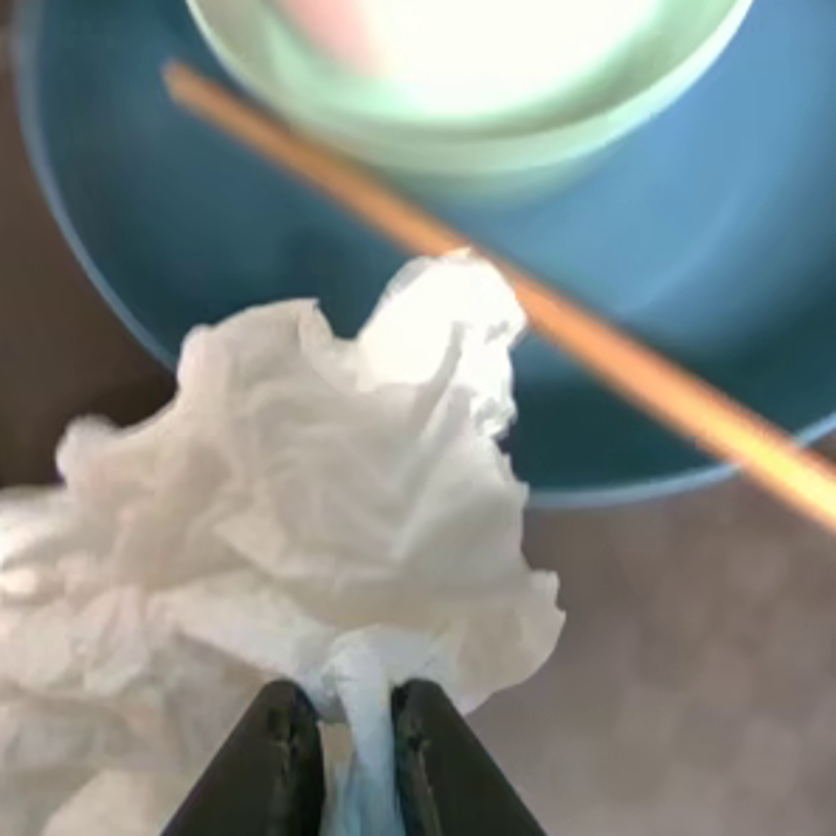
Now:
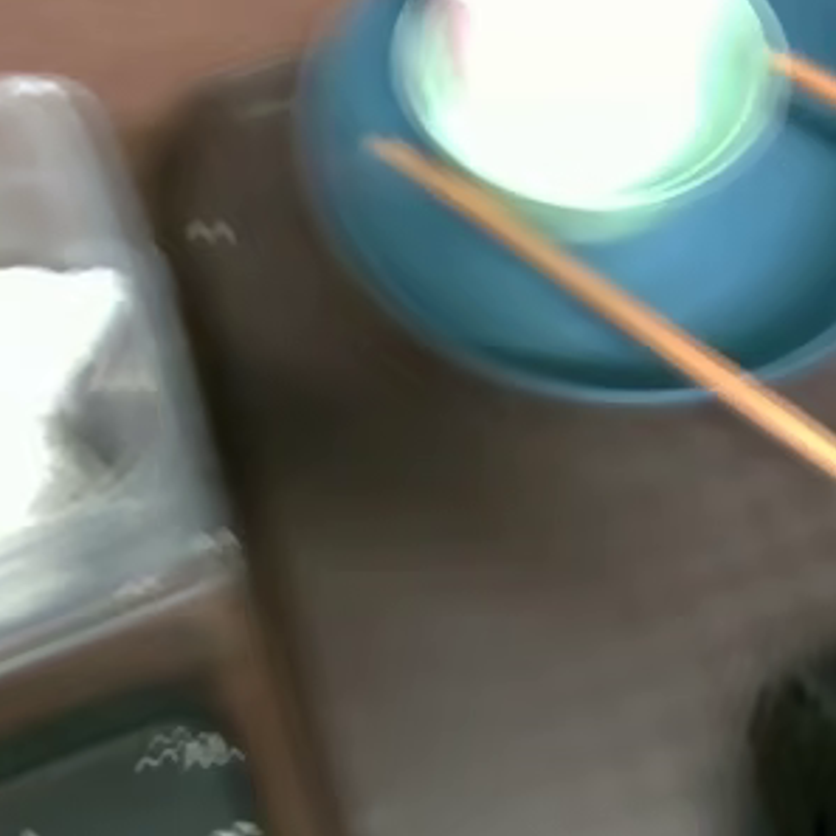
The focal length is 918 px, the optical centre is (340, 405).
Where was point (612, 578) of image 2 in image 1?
[598, 722]
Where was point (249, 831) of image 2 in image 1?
out of view
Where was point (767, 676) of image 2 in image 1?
out of view
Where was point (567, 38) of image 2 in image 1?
out of view
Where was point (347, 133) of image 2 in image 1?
[107, 74]
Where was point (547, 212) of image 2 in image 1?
[431, 168]
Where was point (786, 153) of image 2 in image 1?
[796, 10]
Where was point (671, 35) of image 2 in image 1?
out of view
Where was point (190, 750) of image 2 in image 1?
out of view
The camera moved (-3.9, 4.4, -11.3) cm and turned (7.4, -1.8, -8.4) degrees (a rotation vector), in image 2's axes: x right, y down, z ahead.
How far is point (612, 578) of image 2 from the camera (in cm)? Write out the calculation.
In image 1: (598, 722)
Lens distortion: small
Without the rotation = (598, 722) rotated by (-7.4, 1.8, 8.4) degrees = (584, 905)
Parallax in y = 905 - 578 = 327 px
Pixels from centre = 905 - 405 = 500 px
Depth = (focal length * move down - pixels from centre * move ahead) / parallax = (918 * 4.4 - 500 * (-11.3)) / 327 = (4039.2 - (-5650)) / 327 = 9689.2 / 327 = 29.6 cm
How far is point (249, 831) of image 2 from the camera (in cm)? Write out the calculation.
In image 1: out of view, so can't triangulate
Depth by eye ~ 27.6 cm
